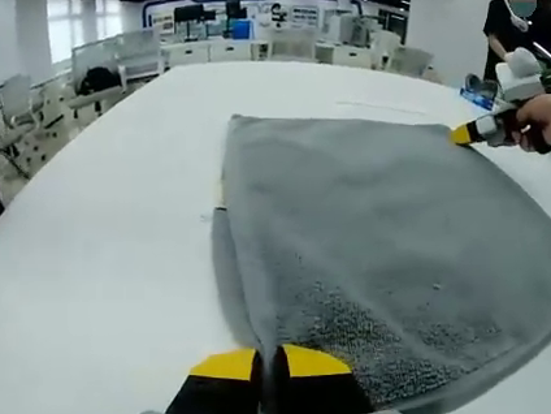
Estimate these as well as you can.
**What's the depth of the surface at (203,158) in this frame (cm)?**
28.0 cm

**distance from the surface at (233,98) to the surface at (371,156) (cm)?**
31.2 cm

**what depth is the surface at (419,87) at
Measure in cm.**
78.5 cm

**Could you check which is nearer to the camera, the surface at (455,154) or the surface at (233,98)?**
The surface at (455,154)

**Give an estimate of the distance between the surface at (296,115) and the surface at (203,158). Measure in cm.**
18.4 cm

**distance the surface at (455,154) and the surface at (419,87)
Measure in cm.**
63.4 cm

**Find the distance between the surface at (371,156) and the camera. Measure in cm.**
26.5 cm

